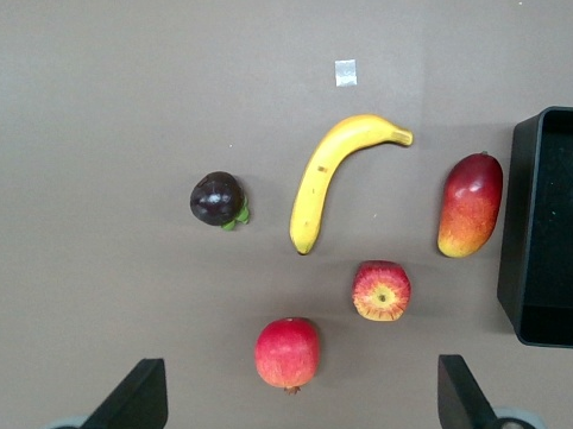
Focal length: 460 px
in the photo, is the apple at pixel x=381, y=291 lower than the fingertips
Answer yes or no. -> No.
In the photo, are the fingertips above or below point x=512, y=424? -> Above.
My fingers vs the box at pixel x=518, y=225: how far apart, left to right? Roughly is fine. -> Right: 20 cm.
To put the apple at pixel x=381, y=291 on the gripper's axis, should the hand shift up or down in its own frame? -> Down.
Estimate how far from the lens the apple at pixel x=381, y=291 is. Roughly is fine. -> 51 cm.
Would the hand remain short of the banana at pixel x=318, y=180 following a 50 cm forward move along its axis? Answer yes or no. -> No.
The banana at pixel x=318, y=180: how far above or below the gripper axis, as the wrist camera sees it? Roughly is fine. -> Up: 5 cm.
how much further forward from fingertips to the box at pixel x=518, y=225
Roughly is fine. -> 32 cm.
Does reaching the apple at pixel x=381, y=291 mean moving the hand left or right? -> Right.
